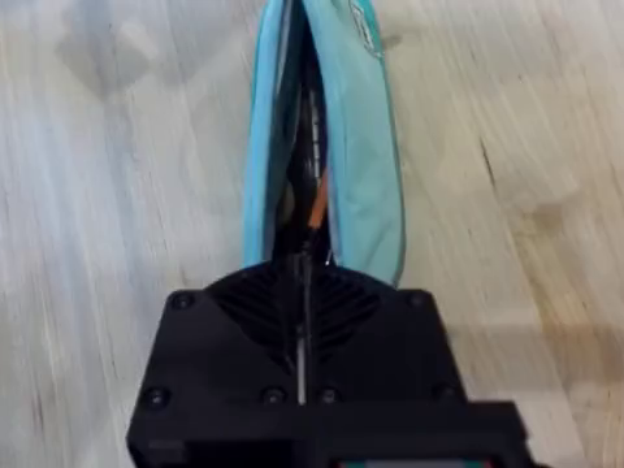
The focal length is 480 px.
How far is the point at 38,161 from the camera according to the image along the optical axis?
35.0 cm

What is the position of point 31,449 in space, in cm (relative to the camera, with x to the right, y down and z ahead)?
(-19.4, 14.9, 32.4)

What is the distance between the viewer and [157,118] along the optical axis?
1.108ft

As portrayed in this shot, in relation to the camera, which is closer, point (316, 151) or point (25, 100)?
point (316, 151)

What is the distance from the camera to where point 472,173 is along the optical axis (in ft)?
0.98

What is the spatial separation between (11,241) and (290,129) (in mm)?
236

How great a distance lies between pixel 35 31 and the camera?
1.195ft

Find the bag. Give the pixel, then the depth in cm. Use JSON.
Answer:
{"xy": [376, 169], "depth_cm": 24.9}

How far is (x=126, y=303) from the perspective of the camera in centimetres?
32.5

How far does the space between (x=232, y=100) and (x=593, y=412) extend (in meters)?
0.29

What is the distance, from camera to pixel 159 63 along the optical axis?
0.34 metres

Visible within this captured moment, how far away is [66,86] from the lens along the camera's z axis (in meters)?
0.35

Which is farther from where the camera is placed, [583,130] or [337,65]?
[583,130]

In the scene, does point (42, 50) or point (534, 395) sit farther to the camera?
point (42, 50)

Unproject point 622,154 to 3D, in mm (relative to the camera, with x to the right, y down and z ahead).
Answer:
(182, -47, 285)

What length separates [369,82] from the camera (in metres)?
0.26

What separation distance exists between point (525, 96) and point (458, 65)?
4.6cm

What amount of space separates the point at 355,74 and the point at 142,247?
187 mm
